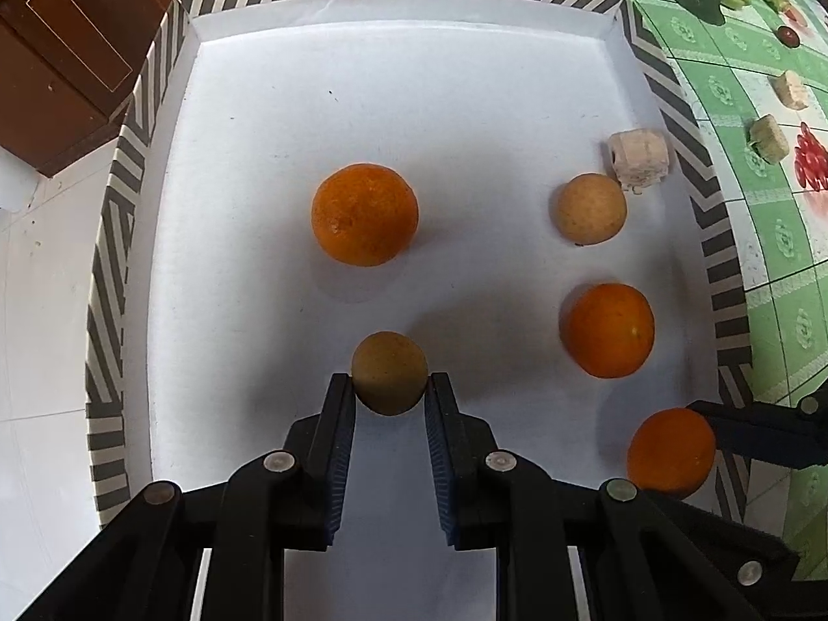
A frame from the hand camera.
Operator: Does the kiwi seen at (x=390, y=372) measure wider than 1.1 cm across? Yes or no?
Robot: yes
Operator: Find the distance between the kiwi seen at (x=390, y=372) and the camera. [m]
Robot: Depth: 0.110 m.
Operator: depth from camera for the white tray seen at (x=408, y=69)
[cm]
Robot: Estimated at 16.0 cm.
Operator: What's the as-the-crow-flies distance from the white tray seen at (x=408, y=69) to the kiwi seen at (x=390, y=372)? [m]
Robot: ~0.129 m
